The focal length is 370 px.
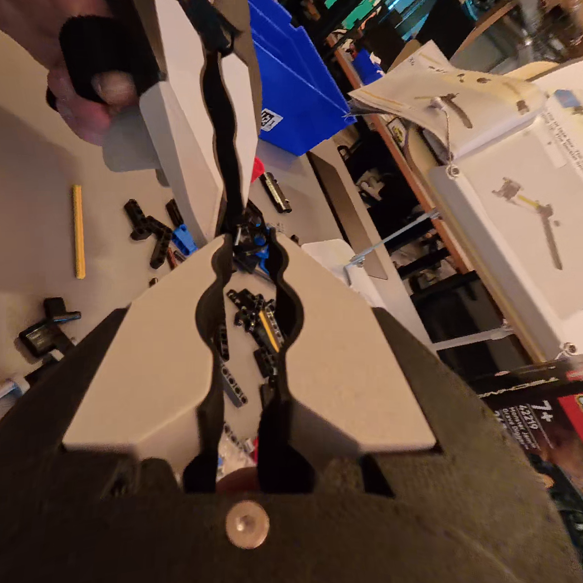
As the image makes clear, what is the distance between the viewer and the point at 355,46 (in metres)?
2.38

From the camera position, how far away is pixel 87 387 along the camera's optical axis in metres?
0.07

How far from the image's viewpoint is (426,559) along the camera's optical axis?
0.05m

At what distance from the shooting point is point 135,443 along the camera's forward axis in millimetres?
62

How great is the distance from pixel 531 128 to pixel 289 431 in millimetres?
459

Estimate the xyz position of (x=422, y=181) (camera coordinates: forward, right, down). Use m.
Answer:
(0.390, 0.132, -0.116)

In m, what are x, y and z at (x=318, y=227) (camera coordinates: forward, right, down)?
(0.527, 0.034, -0.094)

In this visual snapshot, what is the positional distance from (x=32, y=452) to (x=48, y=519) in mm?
13

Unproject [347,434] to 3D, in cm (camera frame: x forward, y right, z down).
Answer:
(6.8, 0.9, 2.5)

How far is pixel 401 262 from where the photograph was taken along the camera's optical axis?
3.25 m

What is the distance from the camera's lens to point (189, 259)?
0.361 feet

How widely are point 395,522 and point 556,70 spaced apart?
552 mm

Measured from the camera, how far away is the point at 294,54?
1.966ft

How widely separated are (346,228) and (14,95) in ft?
1.57

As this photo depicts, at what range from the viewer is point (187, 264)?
0.353 feet

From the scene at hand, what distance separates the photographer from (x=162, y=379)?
7.3cm

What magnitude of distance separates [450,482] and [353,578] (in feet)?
0.08

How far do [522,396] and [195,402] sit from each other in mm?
280
